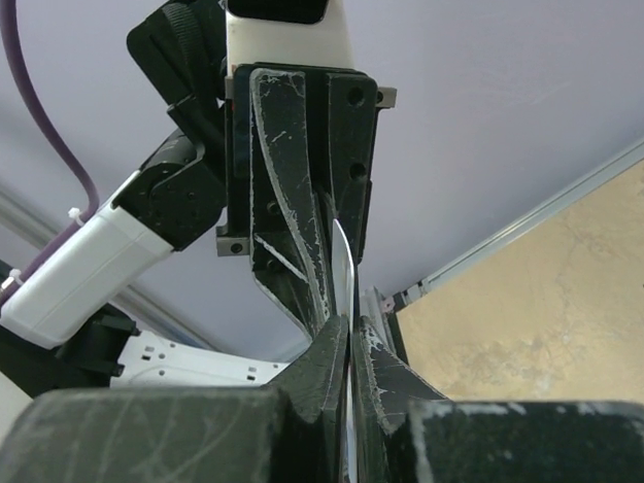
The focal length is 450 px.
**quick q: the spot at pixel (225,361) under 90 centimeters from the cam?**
yes

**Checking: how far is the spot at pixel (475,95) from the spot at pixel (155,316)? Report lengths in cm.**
roughly 60.4 centimeters

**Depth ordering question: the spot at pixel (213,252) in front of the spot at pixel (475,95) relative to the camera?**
no

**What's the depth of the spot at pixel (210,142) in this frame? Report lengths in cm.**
roughly 28.5 centimeters

